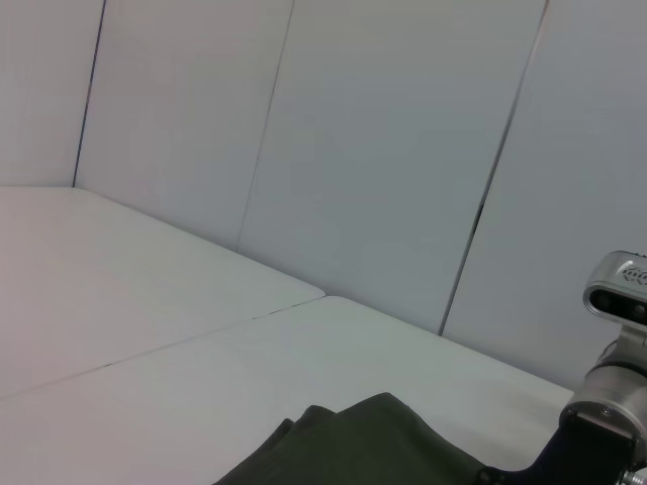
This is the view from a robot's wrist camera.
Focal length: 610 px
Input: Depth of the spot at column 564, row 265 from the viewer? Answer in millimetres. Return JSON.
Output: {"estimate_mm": 809}
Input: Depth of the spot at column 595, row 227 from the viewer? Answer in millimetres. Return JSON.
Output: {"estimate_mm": 789}
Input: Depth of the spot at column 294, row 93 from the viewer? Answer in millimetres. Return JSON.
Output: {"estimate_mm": 957}
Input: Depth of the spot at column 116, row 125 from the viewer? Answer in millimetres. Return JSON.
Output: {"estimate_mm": 1117}
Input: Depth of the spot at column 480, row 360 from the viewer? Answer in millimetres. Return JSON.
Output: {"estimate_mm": 840}
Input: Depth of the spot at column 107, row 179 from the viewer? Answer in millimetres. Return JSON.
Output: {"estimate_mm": 1144}
